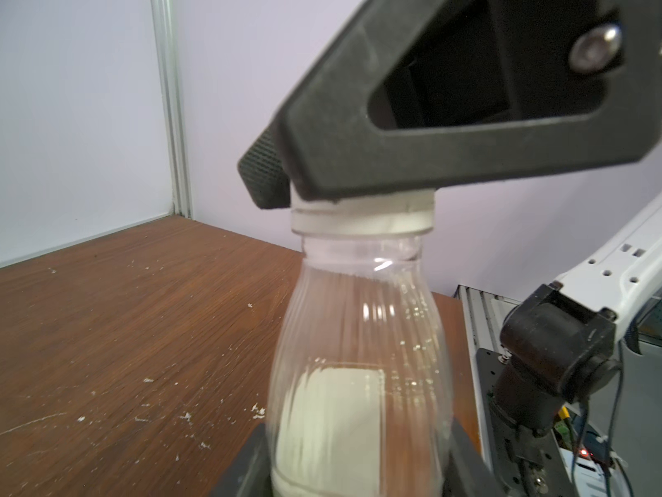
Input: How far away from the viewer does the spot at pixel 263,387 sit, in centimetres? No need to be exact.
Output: The depth is 31 centimetres.
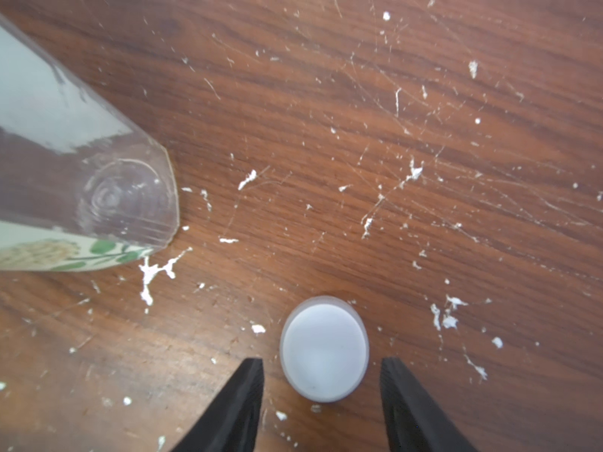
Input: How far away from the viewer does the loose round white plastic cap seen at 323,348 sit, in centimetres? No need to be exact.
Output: The depth is 12 centimetres.
